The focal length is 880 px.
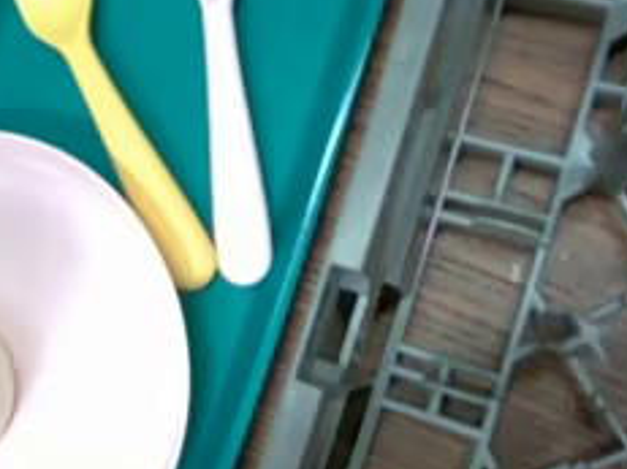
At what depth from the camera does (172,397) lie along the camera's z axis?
0.994ft

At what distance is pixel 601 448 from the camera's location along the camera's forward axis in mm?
282

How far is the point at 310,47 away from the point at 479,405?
5.38 inches

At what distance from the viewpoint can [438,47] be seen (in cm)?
22.2

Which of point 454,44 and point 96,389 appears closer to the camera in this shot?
point 454,44

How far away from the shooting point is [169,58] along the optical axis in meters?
0.329

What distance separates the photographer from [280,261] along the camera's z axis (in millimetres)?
311

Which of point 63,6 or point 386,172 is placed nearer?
point 386,172

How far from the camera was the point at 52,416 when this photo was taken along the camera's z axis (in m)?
0.320

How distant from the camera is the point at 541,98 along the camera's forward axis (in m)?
0.304

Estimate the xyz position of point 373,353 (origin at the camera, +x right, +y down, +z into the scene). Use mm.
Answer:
(18, 39, 295)

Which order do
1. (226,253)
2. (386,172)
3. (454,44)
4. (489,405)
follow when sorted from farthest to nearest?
(226,253)
(489,405)
(454,44)
(386,172)

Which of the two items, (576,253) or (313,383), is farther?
(576,253)

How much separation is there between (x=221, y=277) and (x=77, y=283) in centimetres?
5.6

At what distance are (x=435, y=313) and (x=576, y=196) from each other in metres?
0.058

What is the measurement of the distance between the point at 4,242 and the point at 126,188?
0.184ft

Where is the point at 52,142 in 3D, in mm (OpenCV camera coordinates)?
(-102, -36, 334)

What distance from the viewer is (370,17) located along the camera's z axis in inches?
11.99

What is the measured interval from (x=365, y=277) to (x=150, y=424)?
0.403 feet

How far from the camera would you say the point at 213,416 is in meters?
0.312

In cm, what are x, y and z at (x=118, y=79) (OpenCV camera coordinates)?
(-7.6, -5.9, 33.2)

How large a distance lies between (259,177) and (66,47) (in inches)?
3.55

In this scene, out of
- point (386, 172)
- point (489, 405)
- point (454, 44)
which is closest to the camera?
point (386, 172)
